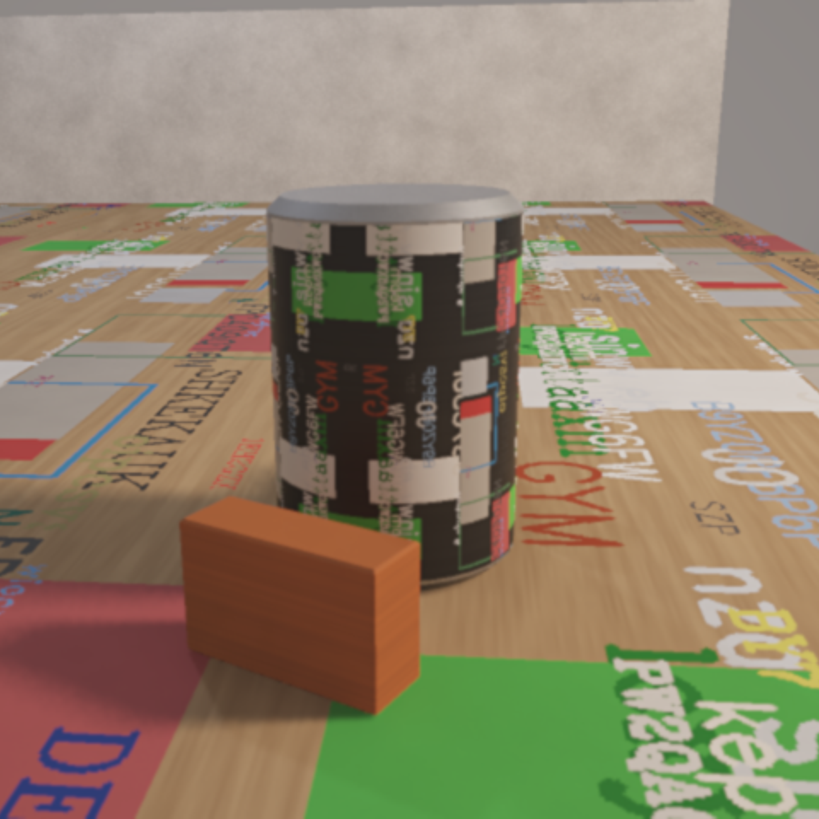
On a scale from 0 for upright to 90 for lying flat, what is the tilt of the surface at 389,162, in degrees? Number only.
0

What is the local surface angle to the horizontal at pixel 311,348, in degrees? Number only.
90

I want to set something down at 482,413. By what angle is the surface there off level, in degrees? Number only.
90

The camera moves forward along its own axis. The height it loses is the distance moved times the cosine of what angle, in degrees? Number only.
73

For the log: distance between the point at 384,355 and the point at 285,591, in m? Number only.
0.069

